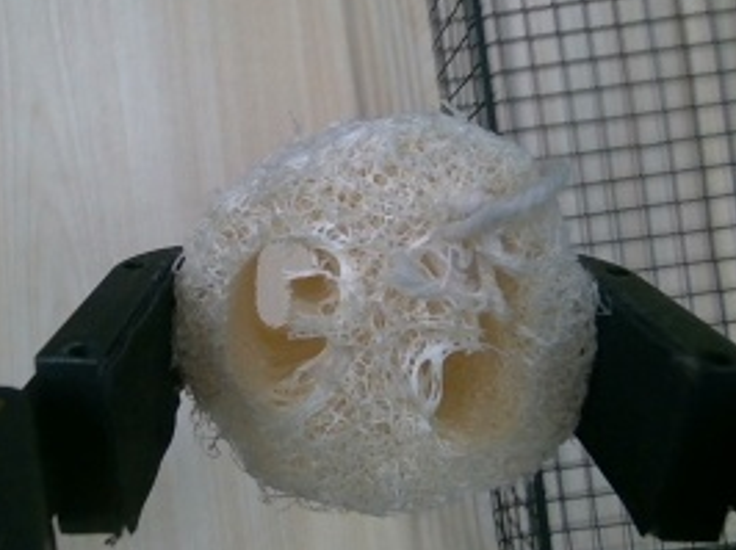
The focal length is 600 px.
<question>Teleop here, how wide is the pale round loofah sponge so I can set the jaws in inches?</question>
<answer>Roughly 2.1 in.</answer>
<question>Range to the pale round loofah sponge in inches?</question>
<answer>Roughly 2.8 in.</answer>
